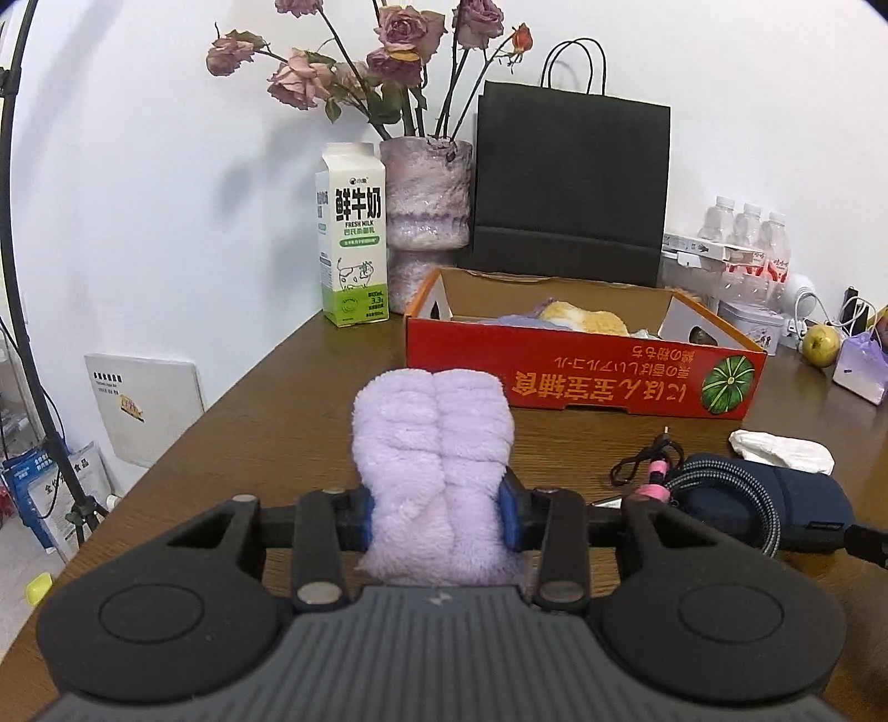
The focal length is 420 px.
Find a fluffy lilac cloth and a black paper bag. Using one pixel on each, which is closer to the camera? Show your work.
Fluffy lilac cloth: pixel (436, 445), depth ≈ 13.1 cm
Black paper bag: pixel (572, 178), depth ≈ 46.8 cm
Depths: 13.1 < 46.8
Closer: fluffy lilac cloth
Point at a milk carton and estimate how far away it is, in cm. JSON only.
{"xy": [353, 234], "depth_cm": 47.4}
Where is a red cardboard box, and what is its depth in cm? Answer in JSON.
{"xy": [583, 367], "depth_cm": 31.3}
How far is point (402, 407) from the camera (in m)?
0.138
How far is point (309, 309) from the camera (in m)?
0.694
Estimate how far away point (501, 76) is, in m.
0.509
